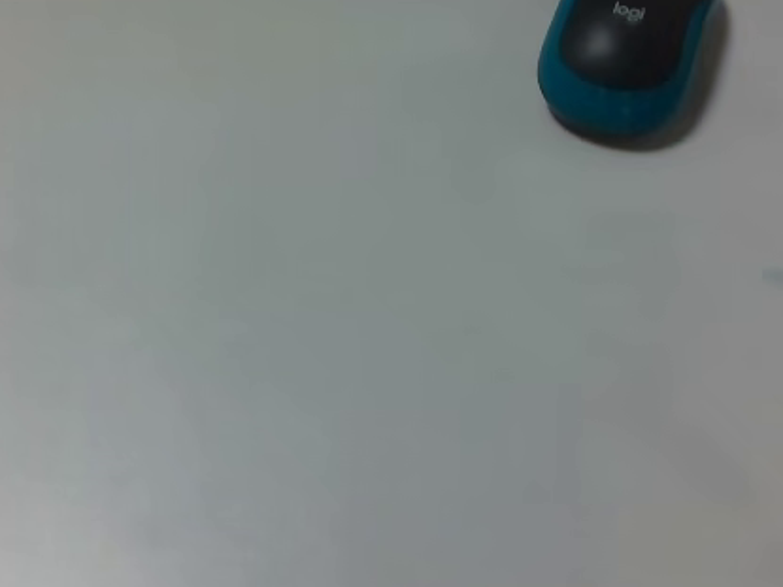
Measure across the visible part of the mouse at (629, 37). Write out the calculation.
Actual size ~ 5.3 cm
Endpoints: (557, 13), (698, 60)
Size in the image = sqrt((698 - 557)**2 + (60 - 13)**2) = 149 px
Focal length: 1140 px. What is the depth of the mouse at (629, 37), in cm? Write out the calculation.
Distance from the camera = focal length * actual size / size in the image = 1140 * 5.3 / 149 = 40.6 cm
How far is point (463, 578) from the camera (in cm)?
34.7
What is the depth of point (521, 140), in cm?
43.3
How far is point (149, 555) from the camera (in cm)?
35.4
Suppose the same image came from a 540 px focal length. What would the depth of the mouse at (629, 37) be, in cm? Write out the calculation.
Distance from the camera = focal length * actual size / size in the image = 540 * 5.3 / 149 = 19.2 cm
